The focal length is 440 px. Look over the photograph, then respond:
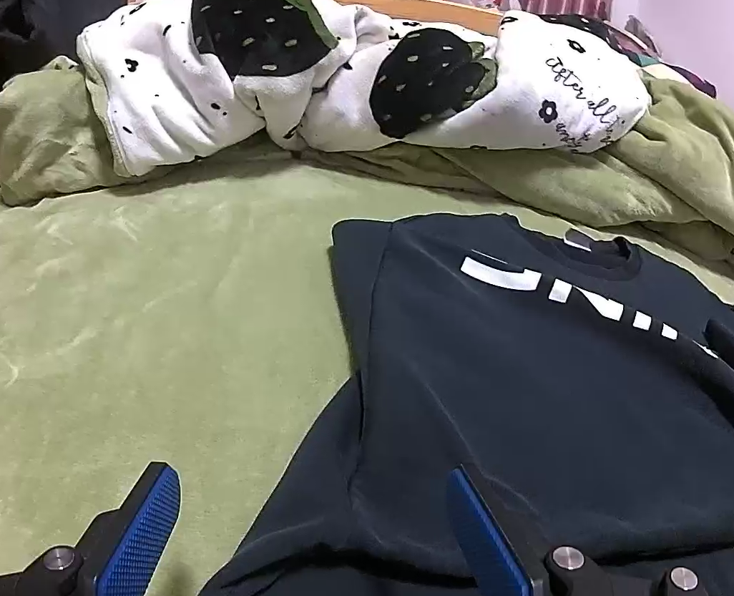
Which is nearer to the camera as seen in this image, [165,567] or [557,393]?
[165,567]

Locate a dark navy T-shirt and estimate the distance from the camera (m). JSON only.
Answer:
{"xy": [535, 372], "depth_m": 0.263}

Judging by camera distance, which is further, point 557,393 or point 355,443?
point 557,393

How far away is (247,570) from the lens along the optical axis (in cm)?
13.1

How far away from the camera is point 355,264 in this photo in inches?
12.36

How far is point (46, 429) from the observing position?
18.8 centimetres

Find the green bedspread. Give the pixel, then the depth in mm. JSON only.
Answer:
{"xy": [70, 358], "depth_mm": 234}

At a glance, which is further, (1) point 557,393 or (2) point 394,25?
(2) point 394,25

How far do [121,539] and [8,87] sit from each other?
21.63 inches

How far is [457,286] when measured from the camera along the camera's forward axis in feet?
0.98

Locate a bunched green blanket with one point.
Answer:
[678,172]

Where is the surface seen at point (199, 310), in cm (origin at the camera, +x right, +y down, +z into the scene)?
(-11.4, 0.7, 28.5)

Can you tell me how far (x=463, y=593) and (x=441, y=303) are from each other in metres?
0.18

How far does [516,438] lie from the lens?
223 mm

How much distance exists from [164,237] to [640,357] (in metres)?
0.40

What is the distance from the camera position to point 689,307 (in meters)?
0.38

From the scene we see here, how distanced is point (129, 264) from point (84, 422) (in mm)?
165

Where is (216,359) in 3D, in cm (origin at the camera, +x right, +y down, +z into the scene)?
(-9.0, 3.6, 25.1)

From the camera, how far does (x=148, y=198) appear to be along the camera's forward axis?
1.416ft

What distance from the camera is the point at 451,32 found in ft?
1.59
